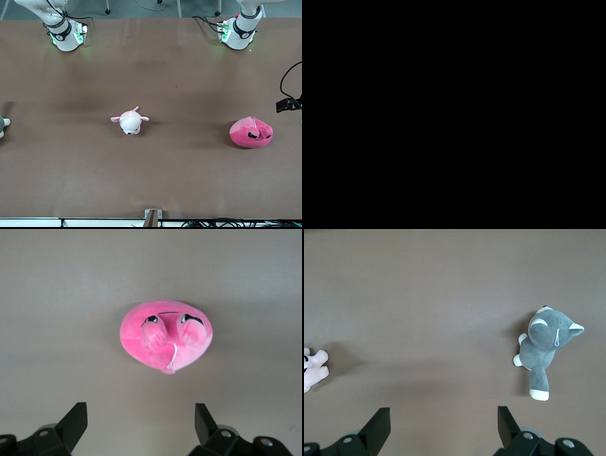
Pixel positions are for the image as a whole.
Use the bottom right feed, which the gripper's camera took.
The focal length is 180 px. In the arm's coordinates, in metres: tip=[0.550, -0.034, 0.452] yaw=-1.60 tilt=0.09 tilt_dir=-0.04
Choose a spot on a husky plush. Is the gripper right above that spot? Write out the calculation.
Husky plush: pixel (545, 349)
Spot straight below the gripper: (451, 356)
Gap right in the image ≈ 0.267 m
Gap up in the image ≈ 0.028 m
Image right, in the arm's axes = (cos(yaw), sin(yaw)) = (cos(-1.60), sin(-1.60)) = (-0.029, -1.000)
Image up, in the arm's axes = (-sin(yaw), cos(yaw)) = (1.000, -0.029)
Move = gap right × image right + gap up × image up = 0.267 × (-0.029, -1.000) + 0.028 × (1.000, -0.029) = (0.020, -0.268) m
New position = tip + move = (0.550, -0.034) + (0.020, -0.268) = (0.570, -0.302) m
Distance to move = √(0.020² + (-0.268)²) = 0.269 m
Lined up (within 0.02 m)? 0.269 ≥ 0.02, so no
